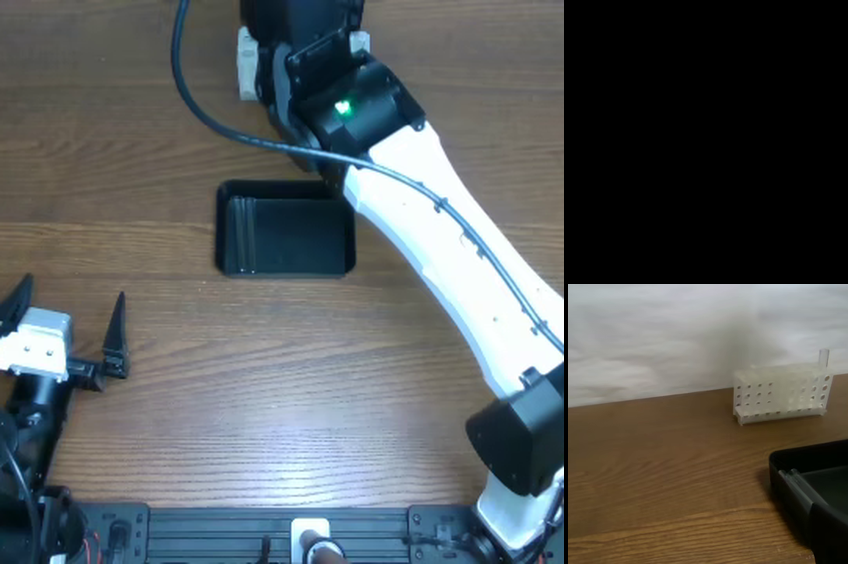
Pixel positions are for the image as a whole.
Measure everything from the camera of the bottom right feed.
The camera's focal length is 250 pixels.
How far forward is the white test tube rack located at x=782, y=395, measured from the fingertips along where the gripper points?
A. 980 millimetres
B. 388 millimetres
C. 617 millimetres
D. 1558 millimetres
B
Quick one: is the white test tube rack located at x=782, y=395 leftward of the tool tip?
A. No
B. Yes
A
